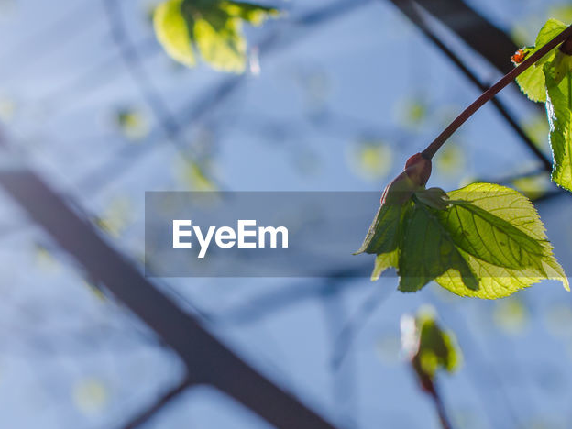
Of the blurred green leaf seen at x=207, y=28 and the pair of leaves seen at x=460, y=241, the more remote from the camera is the blurred green leaf.
